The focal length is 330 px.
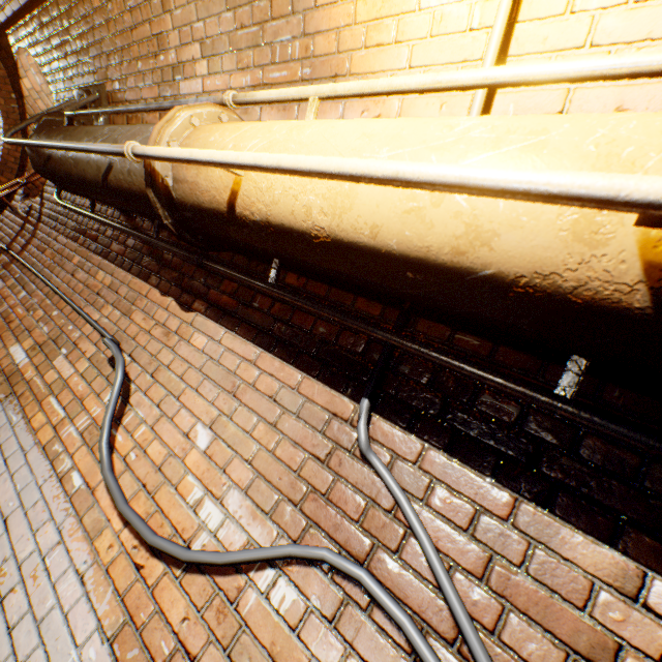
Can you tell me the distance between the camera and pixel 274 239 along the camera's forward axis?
3.49 feet

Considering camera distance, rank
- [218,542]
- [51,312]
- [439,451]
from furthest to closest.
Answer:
1. [51,312]
2. [218,542]
3. [439,451]

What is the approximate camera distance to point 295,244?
1.01m

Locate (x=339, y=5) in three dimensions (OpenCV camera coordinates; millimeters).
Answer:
(39, -1460, 1485)

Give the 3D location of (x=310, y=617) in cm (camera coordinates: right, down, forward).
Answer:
(-7, 93, 107)

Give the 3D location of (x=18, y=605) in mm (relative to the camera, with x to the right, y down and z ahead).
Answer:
(-1281, 1125, 1355)

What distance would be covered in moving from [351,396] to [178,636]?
3.36 feet

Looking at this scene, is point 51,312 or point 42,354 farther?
point 51,312

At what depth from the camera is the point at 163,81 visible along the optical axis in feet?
8.20

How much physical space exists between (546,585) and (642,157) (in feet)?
3.52

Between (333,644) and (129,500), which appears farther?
(129,500)

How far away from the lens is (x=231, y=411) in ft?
5.34

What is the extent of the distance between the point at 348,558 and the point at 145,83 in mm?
3530

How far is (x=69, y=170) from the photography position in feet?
6.76

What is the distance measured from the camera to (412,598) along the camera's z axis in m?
1.02

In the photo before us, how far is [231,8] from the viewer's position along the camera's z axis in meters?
1.88

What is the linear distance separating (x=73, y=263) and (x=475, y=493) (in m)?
3.80

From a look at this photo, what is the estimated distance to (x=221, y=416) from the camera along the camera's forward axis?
1633 mm

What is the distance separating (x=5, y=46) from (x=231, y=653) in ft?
23.5

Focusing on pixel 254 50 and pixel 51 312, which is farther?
pixel 51 312

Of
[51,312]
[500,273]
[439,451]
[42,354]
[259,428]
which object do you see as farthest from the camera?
[51,312]

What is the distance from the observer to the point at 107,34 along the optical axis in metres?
2.80

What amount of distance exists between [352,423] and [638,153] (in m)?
1.14
